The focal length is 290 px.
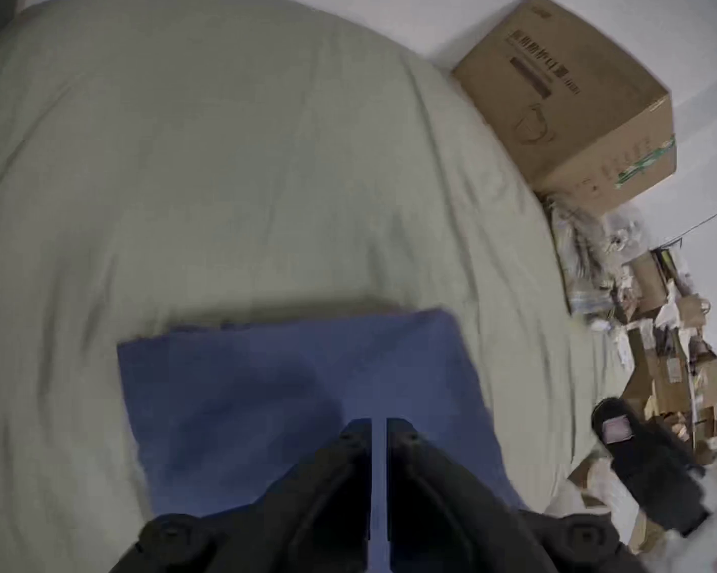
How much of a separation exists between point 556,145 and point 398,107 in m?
0.467

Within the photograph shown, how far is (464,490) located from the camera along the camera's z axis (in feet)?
0.188

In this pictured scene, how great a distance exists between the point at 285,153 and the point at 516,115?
2.491ft

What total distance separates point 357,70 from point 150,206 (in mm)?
444

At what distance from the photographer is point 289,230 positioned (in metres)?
0.218

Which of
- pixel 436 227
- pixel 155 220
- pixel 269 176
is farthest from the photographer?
pixel 436 227

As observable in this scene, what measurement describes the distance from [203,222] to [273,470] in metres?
0.165

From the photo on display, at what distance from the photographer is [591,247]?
0.542 metres

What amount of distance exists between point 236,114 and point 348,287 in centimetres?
21.0

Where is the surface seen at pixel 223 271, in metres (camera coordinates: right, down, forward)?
(-0.089, -0.010, 0.178)

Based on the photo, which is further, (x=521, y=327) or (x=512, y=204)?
(x=512, y=204)

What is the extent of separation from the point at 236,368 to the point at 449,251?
25.5 centimetres

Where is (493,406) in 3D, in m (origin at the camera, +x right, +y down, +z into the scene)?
(0.132, 0.118, 0.247)

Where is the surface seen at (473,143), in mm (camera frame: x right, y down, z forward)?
(241, -311, 540)

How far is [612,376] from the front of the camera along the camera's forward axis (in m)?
0.488

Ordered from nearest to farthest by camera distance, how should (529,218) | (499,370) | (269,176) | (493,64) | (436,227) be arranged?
1. (269,176)
2. (499,370)
3. (436,227)
4. (529,218)
5. (493,64)

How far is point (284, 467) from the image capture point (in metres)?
0.126

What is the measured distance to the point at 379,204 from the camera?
0.285 meters

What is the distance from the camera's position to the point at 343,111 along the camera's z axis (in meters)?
0.336

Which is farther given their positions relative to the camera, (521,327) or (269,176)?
(521,327)

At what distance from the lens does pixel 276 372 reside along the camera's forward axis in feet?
0.482

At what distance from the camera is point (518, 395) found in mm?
274

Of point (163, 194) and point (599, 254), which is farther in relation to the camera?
point (599, 254)
